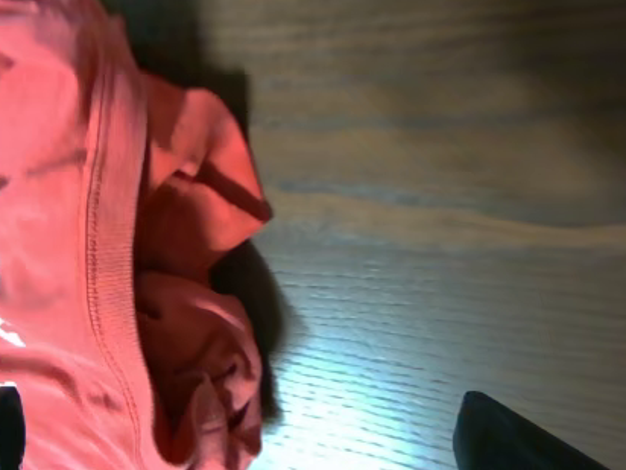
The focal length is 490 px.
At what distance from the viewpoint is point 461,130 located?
18.9 centimetres

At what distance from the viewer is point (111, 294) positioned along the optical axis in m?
0.16

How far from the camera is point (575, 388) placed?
18.4cm

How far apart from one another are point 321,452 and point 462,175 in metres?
0.13

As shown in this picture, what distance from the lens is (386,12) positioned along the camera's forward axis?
19.3cm

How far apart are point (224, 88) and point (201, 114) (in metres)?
0.03

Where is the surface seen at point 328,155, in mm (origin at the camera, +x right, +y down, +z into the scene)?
(6, -32, 203)

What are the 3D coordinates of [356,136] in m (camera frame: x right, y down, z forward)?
(0.016, -0.039, 0.200)

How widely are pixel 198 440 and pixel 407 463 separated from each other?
0.285 ft

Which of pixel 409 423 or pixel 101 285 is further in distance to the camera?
pixel 409 423

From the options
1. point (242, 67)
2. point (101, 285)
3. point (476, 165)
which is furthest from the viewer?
point (242, 67)

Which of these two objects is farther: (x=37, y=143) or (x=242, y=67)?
(x=242, y=67)

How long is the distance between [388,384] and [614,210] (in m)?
0.10

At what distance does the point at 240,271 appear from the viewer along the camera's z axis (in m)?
0.22

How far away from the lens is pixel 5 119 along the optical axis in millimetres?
174

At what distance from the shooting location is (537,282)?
185 mm

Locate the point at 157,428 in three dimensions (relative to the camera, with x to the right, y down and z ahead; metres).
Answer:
(-0.053, 0.066, 0.161)

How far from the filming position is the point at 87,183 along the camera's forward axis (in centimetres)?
16.5

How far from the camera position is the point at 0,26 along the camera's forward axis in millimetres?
163

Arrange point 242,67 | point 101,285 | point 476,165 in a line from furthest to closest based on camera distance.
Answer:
point 242,67
point 476,165
point 101,285

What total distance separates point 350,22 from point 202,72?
67mm
